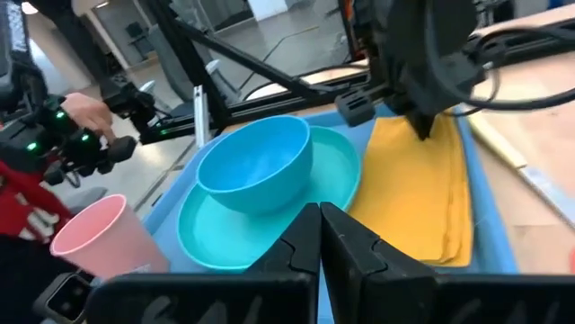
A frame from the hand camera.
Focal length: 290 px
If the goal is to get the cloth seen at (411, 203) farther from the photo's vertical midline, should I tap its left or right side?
left
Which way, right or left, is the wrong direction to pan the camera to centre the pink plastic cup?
right
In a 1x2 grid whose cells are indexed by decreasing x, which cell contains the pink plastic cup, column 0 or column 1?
column 1
